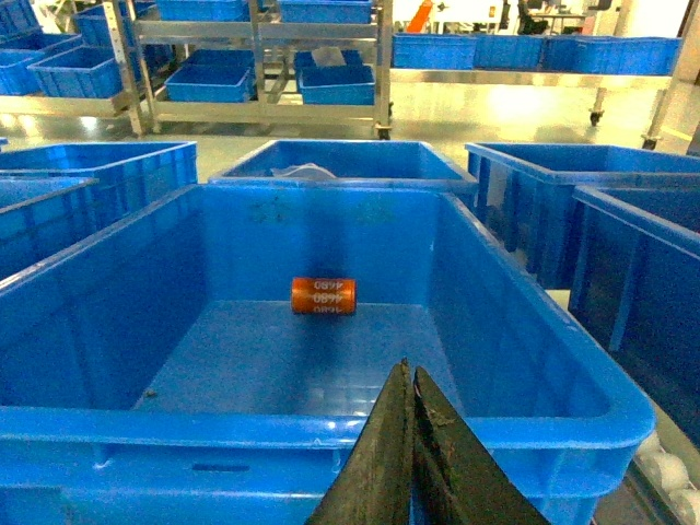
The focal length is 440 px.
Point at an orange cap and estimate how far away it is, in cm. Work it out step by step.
Location: (325, 296)
Endpoints: (291, 295), (355, 296)
Size in pixels = sqrt((355 - 291)**2 + (296 - 295)**2) = 64 px
Actual size ~ 8.0 cm
Depth = focal length * actual size / size in pixels = 440 * 8.0 / 64 = 55.0 cm
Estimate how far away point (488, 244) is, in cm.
34.7
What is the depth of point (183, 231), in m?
0.49
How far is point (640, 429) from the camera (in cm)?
15.4
